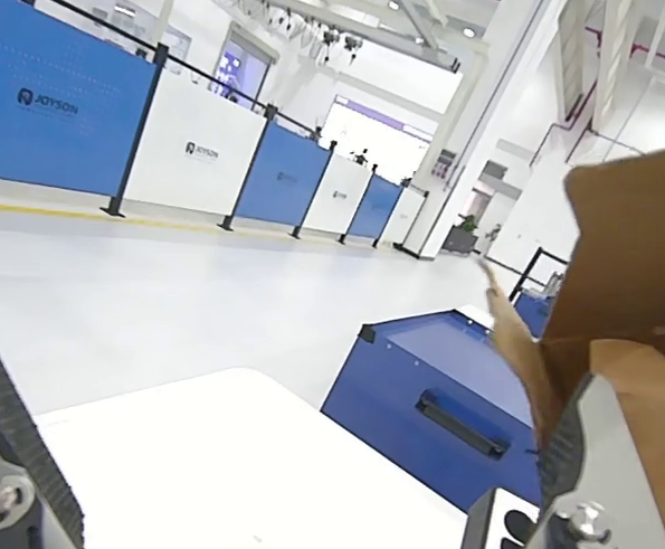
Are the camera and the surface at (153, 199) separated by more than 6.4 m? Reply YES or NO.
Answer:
NO
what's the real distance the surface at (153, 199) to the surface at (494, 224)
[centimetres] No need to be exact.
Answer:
475
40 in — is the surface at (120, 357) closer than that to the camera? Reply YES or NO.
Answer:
NO
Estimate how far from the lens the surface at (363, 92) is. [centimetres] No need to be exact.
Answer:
684
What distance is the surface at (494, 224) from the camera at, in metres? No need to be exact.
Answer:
7.24
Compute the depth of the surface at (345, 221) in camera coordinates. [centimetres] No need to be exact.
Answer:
612
